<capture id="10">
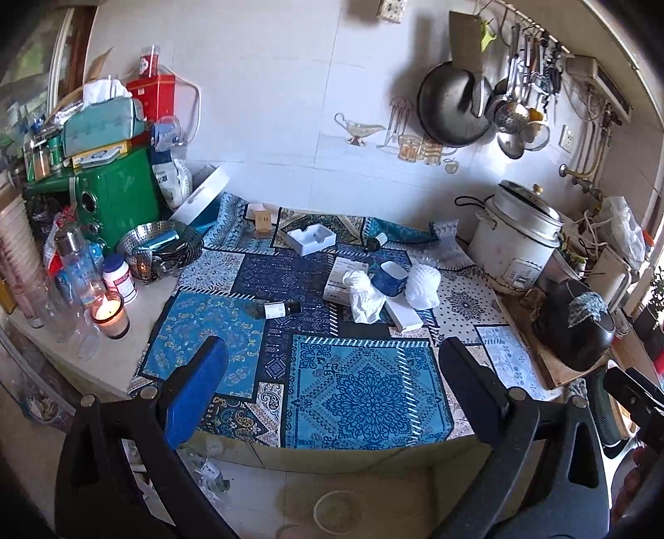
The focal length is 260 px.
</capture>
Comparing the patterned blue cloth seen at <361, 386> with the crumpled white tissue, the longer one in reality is the patterned blue cloth.
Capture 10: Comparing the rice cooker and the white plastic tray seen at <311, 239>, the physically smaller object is the white plastic tray.
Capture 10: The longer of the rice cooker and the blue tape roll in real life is the rice cooker.
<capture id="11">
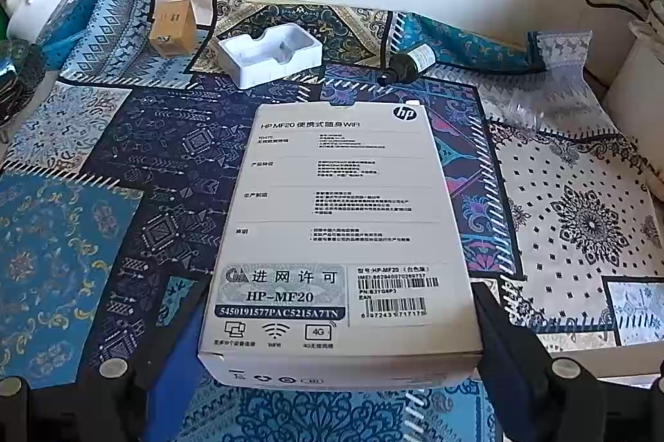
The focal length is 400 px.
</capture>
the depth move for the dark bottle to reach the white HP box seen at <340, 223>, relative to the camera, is closer
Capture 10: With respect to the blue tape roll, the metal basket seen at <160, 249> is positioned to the left in the frame.
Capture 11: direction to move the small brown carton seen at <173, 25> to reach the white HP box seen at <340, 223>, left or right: right
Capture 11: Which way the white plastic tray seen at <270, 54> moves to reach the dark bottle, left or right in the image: right.
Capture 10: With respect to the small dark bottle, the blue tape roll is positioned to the right in the frame.
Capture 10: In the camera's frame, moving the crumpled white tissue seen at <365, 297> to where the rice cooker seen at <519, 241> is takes 0.39 m to the right, 0.11 m up and 0.05 m forward.
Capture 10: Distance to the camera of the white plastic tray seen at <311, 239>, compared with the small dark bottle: farther.
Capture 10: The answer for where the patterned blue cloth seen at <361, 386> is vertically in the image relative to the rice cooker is down.
